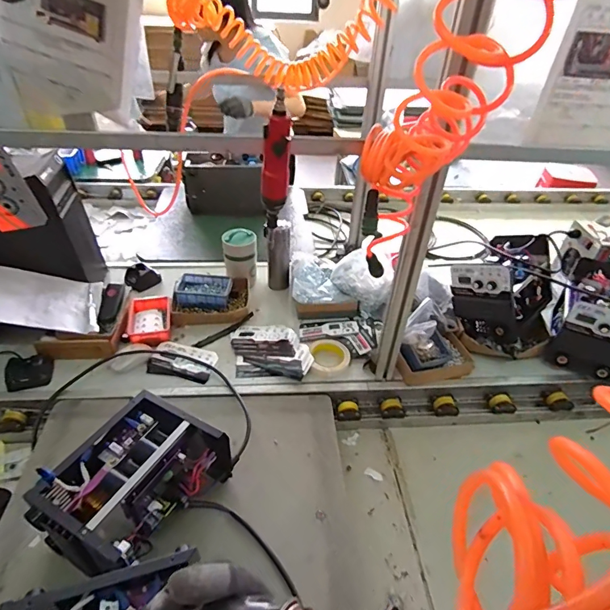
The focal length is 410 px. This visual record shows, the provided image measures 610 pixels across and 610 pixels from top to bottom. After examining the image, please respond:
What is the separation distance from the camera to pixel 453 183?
1949 mm

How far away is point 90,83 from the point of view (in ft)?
1.76

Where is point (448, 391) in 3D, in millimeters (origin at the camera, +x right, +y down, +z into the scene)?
(348, 209, 1002)

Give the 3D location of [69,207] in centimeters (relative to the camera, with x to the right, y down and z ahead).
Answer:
(-58.3, -24.2, 102.2)

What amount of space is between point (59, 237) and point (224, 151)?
700 mm

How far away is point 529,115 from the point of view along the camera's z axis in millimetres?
617

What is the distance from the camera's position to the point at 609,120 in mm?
624

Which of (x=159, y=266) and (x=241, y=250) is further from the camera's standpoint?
(x=159, y=266)

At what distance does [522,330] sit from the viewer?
3.508 feet

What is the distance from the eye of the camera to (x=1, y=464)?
831 mm

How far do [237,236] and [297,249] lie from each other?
11.09 inches

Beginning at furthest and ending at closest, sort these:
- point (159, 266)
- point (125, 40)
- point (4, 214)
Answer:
point (159, 266)
point (4, 214)
point (125, 40)

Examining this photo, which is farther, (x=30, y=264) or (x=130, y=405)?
(x=30, y=264)

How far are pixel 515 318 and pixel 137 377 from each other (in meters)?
0.90

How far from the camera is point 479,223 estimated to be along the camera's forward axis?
6.111 feet

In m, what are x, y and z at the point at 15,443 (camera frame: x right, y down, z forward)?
(-0.609, 0.292, 0.869)

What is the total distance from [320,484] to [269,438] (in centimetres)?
14.1

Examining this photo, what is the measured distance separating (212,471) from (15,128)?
0.61 m

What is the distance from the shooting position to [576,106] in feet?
1.98

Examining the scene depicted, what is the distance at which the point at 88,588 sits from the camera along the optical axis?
51.8 centimetres

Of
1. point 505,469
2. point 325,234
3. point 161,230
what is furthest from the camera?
point 325,234

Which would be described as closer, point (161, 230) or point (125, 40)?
point (125, 40)

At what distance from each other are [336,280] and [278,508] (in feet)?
1.97
